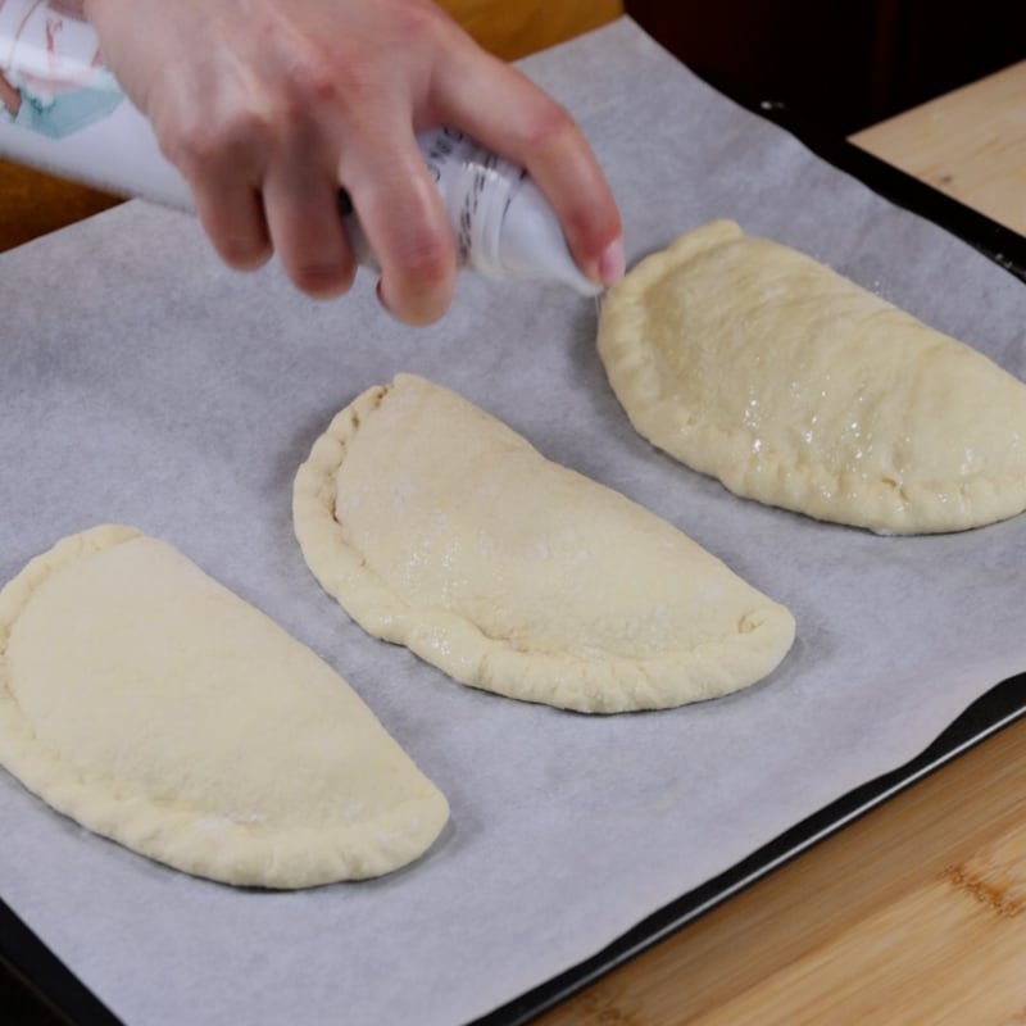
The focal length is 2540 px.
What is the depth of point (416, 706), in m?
0.85
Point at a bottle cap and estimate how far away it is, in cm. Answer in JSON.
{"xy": [538, 243], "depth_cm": 73.6}
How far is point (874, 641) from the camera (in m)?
0.86
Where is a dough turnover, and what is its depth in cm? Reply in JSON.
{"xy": [517, 563], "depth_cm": 88.1}
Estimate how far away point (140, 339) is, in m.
0.99
